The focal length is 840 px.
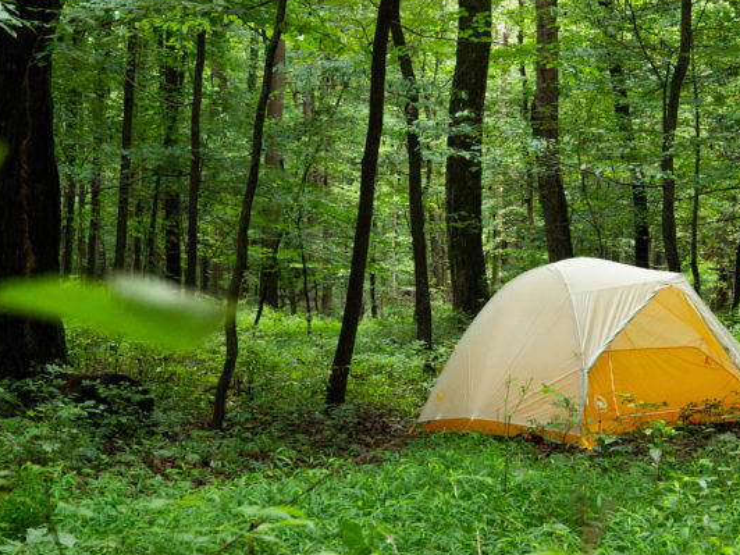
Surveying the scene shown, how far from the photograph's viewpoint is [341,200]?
17.2 meters

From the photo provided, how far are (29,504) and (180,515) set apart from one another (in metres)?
0.86

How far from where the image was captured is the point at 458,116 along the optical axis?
10.3 metres

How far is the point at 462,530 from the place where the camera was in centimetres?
419

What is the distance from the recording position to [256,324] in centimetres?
1406

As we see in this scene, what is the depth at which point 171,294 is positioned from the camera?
51 centimetres

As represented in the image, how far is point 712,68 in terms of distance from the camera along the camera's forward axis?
12338mm

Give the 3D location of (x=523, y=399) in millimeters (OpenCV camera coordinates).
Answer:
(1383, 1099, 7378)

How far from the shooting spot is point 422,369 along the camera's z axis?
1073 cm

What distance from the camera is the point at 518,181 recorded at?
15.6 meters

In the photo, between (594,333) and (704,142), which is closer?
(594,333)

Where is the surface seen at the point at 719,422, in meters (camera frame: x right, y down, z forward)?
(3.11, 1.29, 7.10)

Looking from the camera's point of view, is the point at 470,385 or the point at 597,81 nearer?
the point at 470,385

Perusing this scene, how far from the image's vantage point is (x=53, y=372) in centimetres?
746

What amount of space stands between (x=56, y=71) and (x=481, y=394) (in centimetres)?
767

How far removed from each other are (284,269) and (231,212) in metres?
5.48

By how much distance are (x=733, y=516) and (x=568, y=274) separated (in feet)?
13.4

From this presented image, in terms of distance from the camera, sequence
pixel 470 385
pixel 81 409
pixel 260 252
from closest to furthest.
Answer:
pixel 81 409
pixel 470 385
pixel 260 252

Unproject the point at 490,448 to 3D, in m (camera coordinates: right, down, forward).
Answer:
(0.96, 1.37, 6.57)

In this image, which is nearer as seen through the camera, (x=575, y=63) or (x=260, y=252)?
(x=575, y=63)

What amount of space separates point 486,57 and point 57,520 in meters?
9.80

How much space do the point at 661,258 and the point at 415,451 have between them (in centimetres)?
1767

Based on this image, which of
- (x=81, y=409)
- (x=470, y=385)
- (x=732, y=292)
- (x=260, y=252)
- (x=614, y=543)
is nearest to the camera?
(x=614, y=543)
